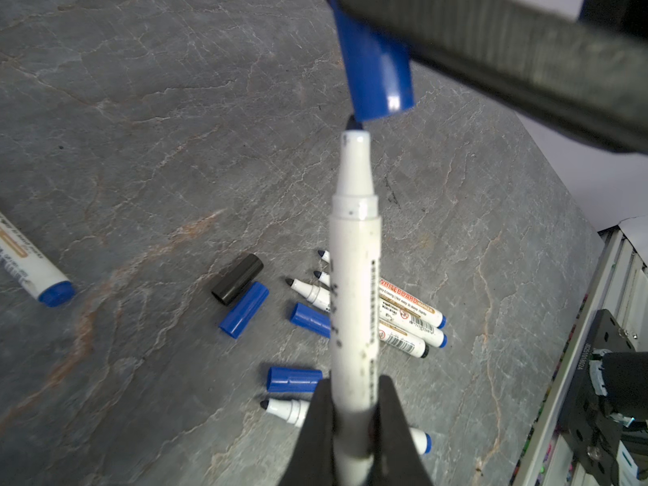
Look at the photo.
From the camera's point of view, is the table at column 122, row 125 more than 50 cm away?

No

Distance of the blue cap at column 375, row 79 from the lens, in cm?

5.4 cm

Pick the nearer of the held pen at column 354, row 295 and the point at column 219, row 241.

The held pen at column 354, row 295

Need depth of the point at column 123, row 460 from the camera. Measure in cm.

14.8 cm

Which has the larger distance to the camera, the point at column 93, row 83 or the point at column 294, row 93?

The point at column 294, row 93

